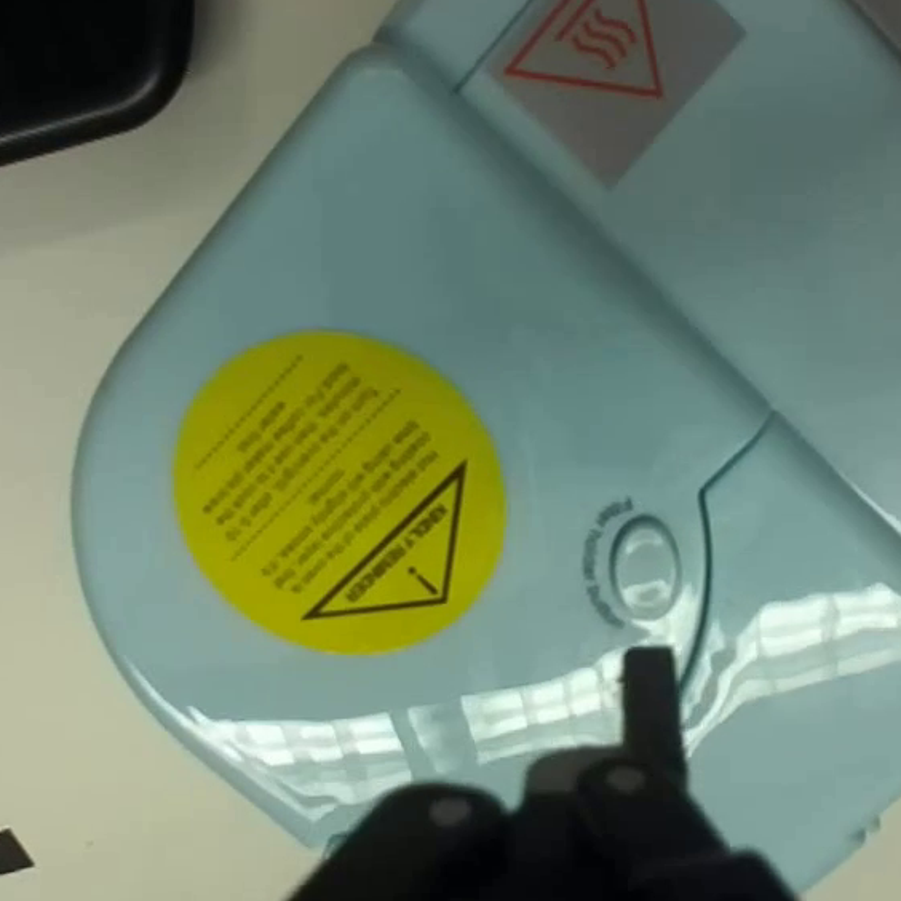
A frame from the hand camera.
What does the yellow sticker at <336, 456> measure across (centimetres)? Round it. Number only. 6
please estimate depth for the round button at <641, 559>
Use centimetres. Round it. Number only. 23
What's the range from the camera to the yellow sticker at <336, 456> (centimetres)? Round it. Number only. 22
